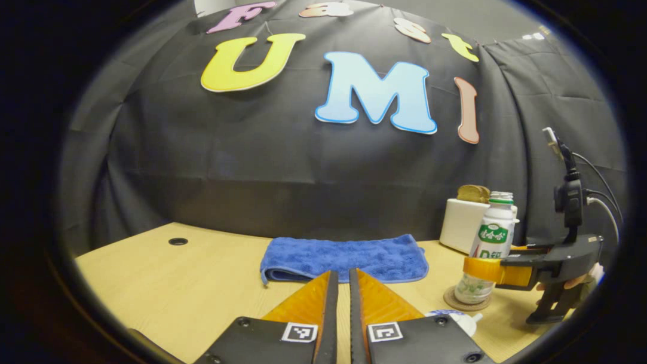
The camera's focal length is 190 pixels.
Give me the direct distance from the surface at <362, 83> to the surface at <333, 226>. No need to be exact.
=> Approx. 533 mm
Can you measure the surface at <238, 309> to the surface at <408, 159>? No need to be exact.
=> Approx. 616 mm
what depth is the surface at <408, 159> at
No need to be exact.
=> Approx. 565 mm
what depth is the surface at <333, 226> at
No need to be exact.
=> Approx. 579 mm
